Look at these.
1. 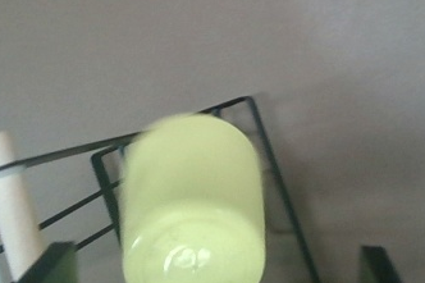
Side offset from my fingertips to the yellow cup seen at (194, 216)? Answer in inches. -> 0.3 to the left
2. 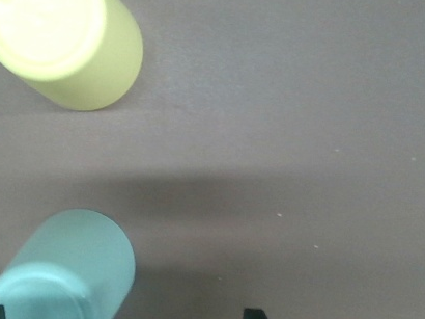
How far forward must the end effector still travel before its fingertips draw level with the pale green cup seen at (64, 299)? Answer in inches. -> 0.8
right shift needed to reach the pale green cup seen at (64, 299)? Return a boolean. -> false
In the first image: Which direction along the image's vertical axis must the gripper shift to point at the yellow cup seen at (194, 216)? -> up
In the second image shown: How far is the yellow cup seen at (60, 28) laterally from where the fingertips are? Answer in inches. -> 1.2 to the left
